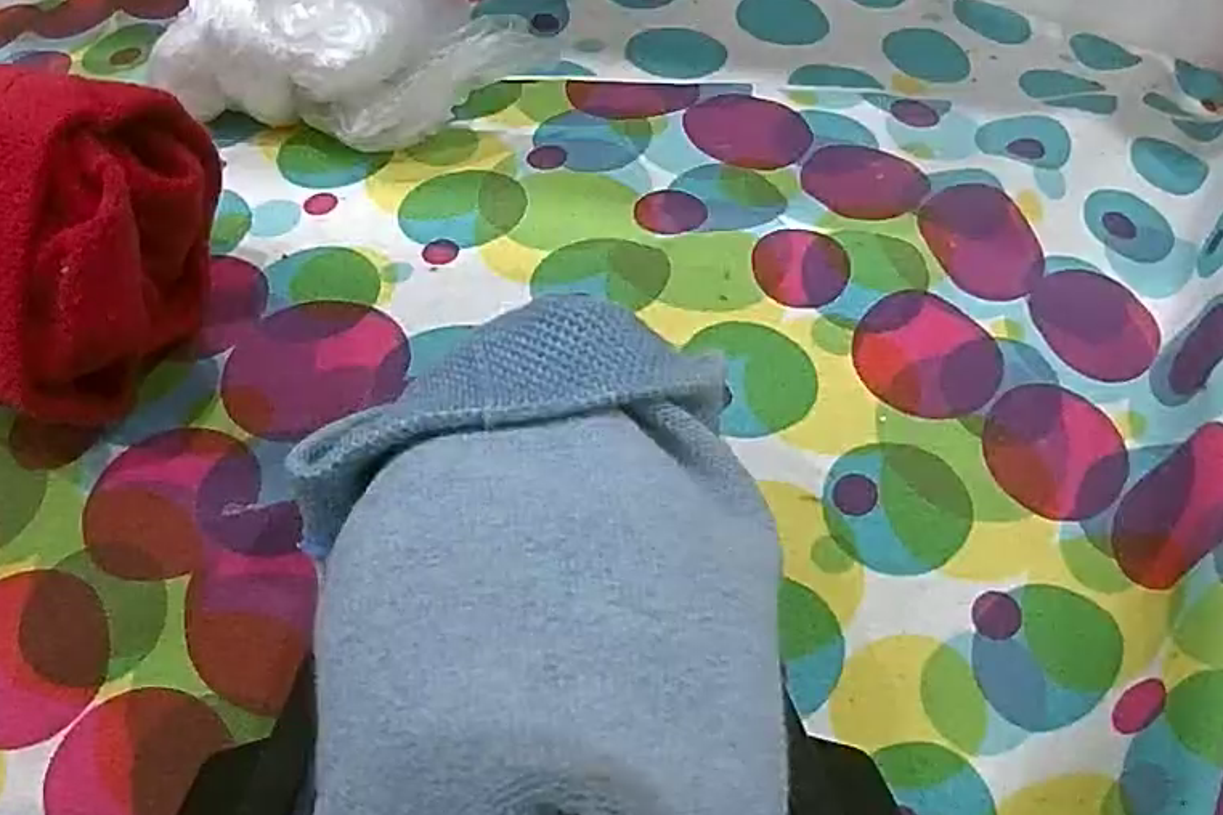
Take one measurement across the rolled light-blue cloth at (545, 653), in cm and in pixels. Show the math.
Real size ≈ 4.5 cm
Endpoints: (314, 662), (779, 645)
Size in the image = √((779 - 314)² + (662 - 645)²) = 465 px
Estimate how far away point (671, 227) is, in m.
0.186
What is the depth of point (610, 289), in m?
0.176
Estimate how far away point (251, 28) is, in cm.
18.5
